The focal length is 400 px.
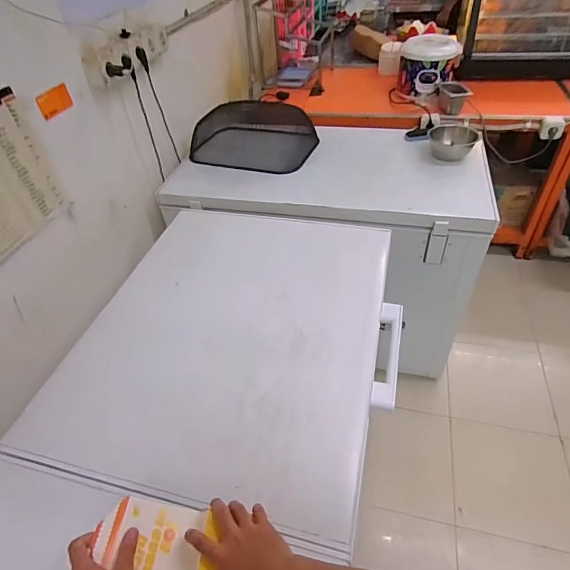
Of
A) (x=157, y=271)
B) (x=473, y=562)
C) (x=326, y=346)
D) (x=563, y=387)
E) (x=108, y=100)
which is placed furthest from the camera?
(x=563, y=387)

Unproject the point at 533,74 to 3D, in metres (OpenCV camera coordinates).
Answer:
(1.357, -1.147, 2.166)

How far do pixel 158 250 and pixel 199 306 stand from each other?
0.862 ft

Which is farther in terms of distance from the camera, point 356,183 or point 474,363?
point 474,363

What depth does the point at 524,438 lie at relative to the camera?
1703 millimetres

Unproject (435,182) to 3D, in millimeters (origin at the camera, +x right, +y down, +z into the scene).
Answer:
(531, -364, 1404)

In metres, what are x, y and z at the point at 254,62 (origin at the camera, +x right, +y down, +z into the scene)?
(-0.188, -1.372, 2.446)

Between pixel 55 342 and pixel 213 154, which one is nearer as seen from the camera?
pixel 55 342

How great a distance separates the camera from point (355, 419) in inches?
30.36

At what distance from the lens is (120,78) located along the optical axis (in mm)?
1197

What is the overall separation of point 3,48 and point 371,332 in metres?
1.025

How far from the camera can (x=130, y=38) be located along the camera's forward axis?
125.8 cm

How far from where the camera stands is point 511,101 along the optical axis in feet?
7.434

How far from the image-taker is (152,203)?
4.918 feet

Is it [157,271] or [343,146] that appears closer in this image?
[157,271]

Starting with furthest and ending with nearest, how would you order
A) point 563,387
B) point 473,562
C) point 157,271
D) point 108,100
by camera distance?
point 563,387
point 473,562
point 108,100
point 157,271

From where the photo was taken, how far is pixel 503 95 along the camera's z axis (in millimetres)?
2266

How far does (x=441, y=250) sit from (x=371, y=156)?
47.6cm

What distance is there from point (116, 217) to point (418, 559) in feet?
5.213

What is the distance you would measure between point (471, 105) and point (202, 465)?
2.245 metres

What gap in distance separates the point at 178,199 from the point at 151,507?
1142 mm

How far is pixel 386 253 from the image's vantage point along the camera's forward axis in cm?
115.0

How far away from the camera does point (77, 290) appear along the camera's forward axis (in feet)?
3.993
